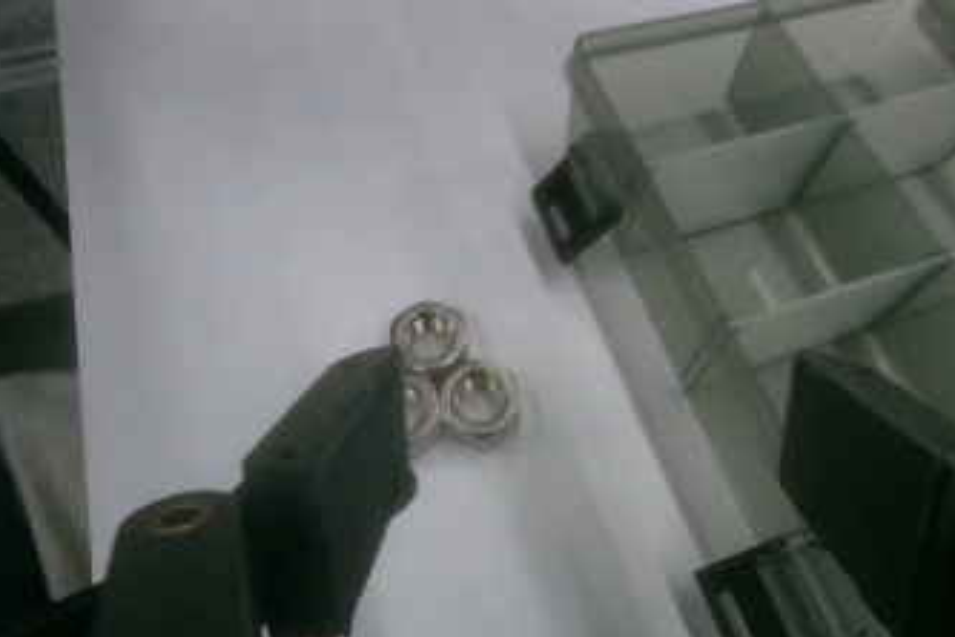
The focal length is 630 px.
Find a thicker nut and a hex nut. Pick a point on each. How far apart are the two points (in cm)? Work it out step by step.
Thicker nut: at (483, 417), depth ≈ 17.2 cm
Hex nut: at (423, 411), depth ≈ 16.5 cm
Offset across the image ≈ 1.6 cm
Depth offset = 17.2 - 16.5 = 0.7 cm
Distance = sqrt(offset across the image^2 + depth offset^2) = sqrt(1.6^2 + 0.7^2) = 1.7 cm
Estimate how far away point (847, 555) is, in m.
0.083
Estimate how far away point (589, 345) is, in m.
0.184
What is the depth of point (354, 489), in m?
0.076
